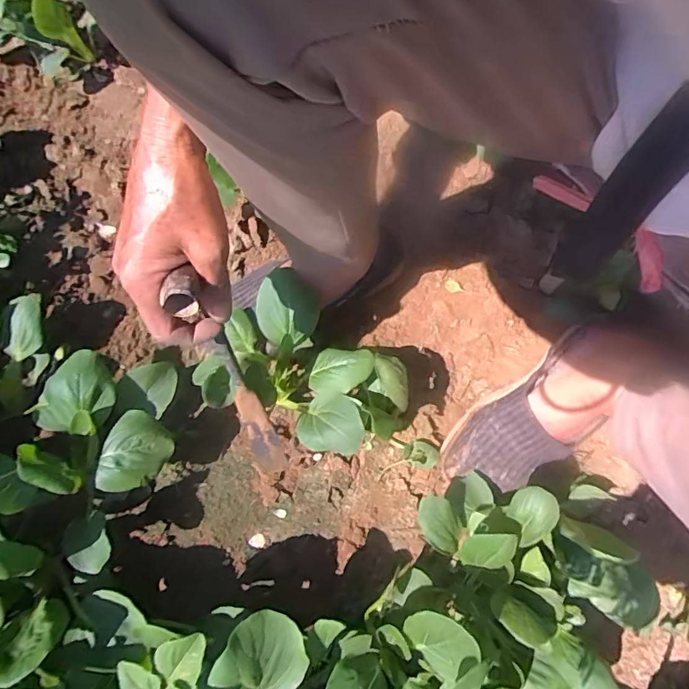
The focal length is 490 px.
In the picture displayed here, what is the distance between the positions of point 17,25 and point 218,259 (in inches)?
23.05

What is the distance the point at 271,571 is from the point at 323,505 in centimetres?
7.7

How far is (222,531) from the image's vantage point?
48.2 centimetres

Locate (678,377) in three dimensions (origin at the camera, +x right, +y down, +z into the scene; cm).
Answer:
(26.2, 2.5, 38.4)

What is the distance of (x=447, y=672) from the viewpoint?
0.372 m

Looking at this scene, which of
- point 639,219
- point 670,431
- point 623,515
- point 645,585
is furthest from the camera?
point 623,515

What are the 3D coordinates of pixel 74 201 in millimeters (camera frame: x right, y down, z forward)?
(-327, -173, 593)

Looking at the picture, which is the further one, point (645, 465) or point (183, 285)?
point (645, 465)

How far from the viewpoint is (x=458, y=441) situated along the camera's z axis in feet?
1.609

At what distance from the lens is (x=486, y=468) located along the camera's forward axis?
1.545ft

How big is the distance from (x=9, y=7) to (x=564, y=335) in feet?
2.564

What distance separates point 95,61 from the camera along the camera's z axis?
655 millimetres

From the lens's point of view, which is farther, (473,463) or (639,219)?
(473,463)

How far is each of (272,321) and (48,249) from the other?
1.009 feet

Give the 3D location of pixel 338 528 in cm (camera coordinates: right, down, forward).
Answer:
(-0.6, 18.4, 48.9)

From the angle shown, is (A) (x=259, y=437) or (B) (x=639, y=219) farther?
(A) (x=259, y=437)

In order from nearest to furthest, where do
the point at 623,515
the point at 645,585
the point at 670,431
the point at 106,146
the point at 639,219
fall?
the point at 639,219, the point at 670,431, the point at 645,585, the point at 623,515, the point at 106,146

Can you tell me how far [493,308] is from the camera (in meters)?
0.561

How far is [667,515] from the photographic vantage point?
1.659 ft

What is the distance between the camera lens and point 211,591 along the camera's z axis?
465mm

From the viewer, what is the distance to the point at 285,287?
0.459 m

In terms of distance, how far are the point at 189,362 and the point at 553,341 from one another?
401 mm

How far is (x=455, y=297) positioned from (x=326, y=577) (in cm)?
32.7
